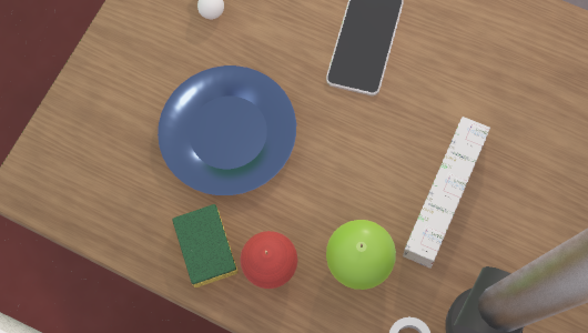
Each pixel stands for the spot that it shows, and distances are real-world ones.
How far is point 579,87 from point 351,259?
0.397 m

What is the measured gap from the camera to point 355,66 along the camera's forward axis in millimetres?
1221

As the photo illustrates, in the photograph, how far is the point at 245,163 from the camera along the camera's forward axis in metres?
1.189

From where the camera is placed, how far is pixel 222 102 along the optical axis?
3.999 ft

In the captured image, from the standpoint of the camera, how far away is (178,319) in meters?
1.898

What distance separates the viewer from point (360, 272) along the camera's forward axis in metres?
1.071

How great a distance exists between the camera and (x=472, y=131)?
3.766ft

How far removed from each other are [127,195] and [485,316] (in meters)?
0.489

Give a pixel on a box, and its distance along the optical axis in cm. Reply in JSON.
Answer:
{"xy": [446, 192], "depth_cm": 112.4}

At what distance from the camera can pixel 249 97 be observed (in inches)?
47.93

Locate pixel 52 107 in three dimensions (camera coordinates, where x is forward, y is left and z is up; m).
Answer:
(1.234, 0.323, 0.080)

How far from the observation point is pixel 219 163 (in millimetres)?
1191

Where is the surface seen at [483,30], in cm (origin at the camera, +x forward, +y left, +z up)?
(123.7, -25.5, 18.3)

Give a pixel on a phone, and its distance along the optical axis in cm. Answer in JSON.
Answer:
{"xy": [364, 41], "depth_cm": 123.2}

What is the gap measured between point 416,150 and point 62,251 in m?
1.027

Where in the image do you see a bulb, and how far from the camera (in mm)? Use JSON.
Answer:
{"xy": [209, 1], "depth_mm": 1233}
